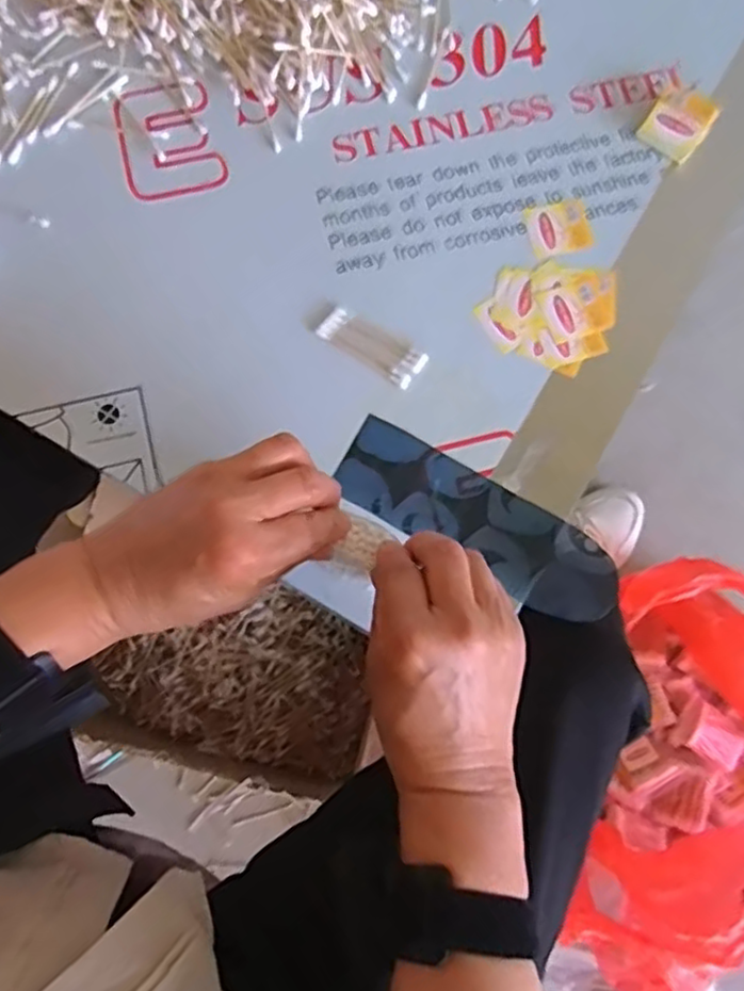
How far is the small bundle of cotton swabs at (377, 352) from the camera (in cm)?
48.5
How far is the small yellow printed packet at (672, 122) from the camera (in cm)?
52.1
